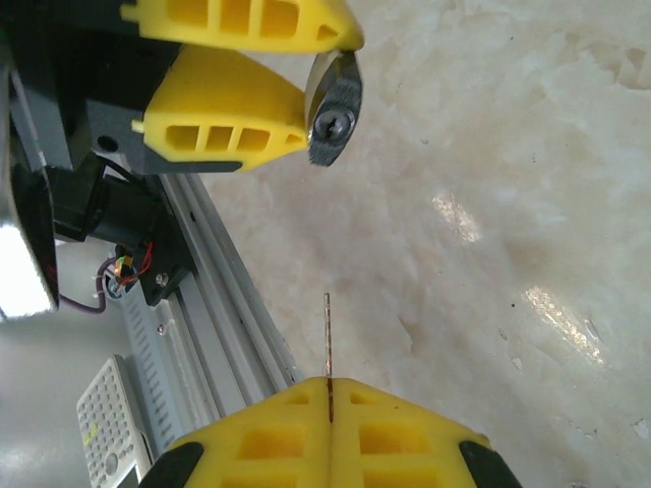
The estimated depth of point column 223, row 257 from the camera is 37.4 centimeters.
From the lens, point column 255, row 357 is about 31.7 centimeters away.
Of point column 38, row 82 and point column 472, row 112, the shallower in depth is point column 38, row 82.
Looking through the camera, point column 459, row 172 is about 25.6 centimeters away.
